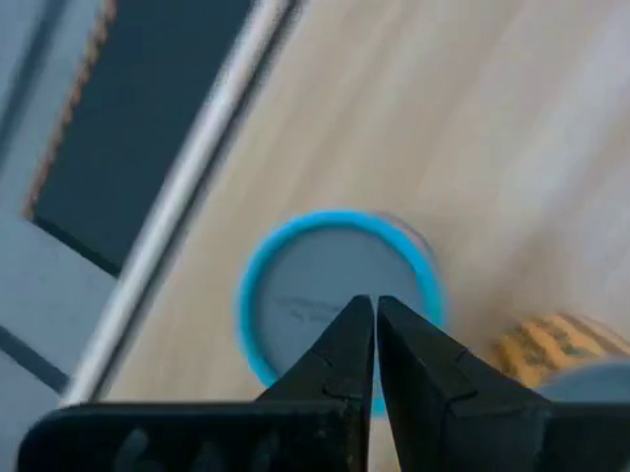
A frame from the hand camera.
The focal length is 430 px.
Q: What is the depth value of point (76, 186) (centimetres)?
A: 123
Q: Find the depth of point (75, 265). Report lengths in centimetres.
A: 124
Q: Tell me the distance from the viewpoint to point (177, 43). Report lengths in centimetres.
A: 113
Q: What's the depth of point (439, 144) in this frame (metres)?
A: 0.17
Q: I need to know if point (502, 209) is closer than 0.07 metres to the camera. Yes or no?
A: No
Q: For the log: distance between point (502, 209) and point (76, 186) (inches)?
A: 51
